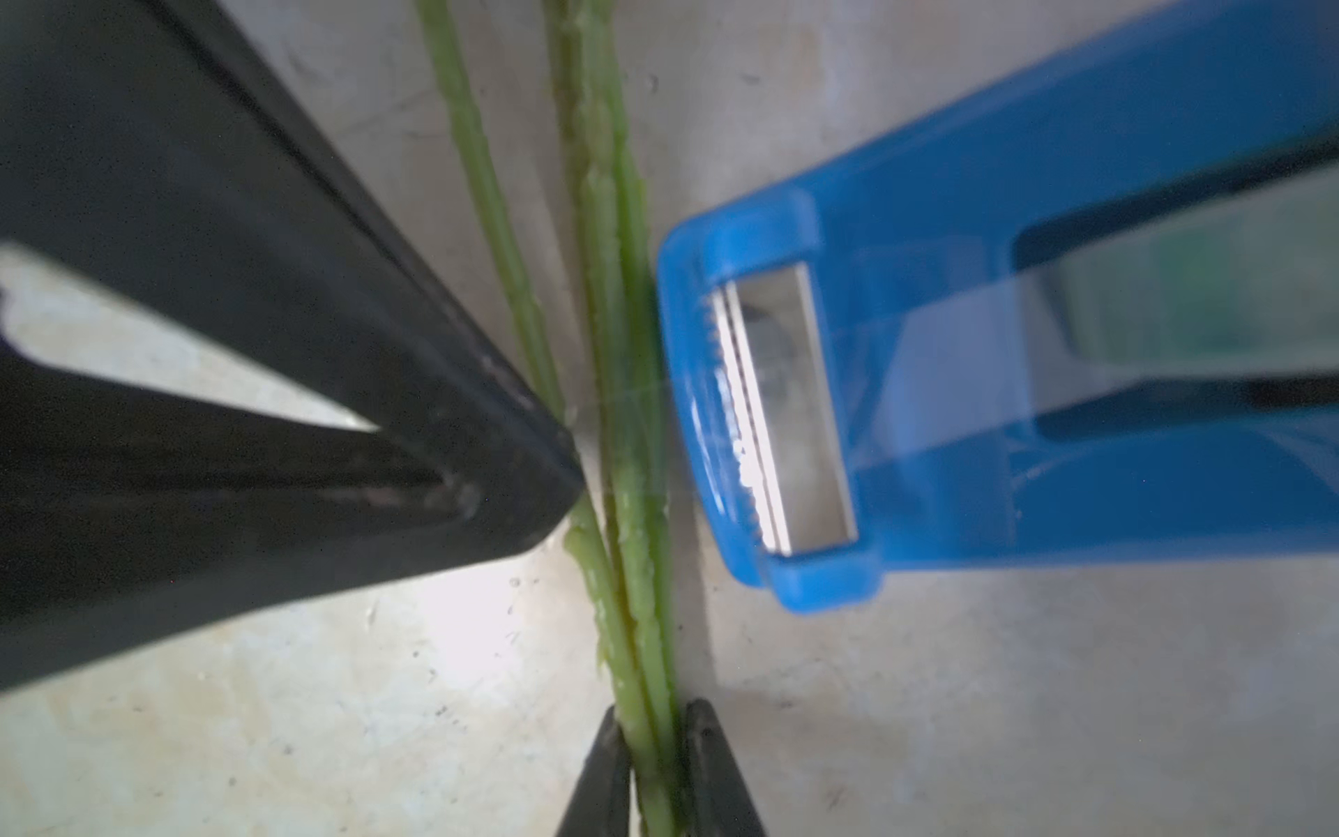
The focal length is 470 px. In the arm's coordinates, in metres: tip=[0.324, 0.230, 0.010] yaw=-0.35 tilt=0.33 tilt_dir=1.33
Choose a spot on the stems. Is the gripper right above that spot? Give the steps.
Stems: at (605, 240)
Spot straight below the gripper: (666, 699)
Gap right in the picture ≈ -0.011 m
Gap up in the picture ≈ 0.082 m
Picture right, in the arm's axes = (cos(yaw), sin(yaw)) = (cos(-0.35), sin(-0.35)) = (0.939, -0.343)
Picture up, in the arm's axes = (-sin(yaw), cos(yaw)) = (0.343, 0.939)
Move = gap right × picture right + gap up × picture up = -0.011 × (0.939, -0.343) + 0.082 × (0.343, 0.939) = (0.018, 0.081) m
New position = tip + move = (0.324, 0.230) + (0.018, 0.081) = (0.342, 0.311) m
Distance to move = √(0.018² + 0.081²) = 0.083 m
Lined up (within 0.02 m)? 0.083 ≥ 0.02, so no
